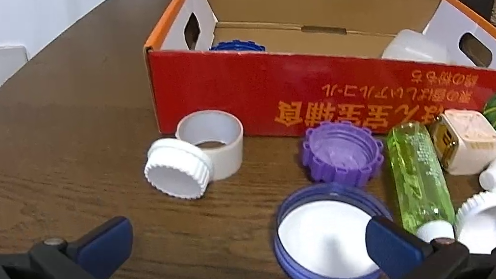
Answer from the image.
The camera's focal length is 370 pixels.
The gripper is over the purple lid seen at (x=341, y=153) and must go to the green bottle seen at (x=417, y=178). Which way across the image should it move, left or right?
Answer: right
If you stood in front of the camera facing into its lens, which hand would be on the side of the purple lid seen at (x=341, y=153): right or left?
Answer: left
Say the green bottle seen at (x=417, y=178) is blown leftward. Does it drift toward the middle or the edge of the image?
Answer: the middle
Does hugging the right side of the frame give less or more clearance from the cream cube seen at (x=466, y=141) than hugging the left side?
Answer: less
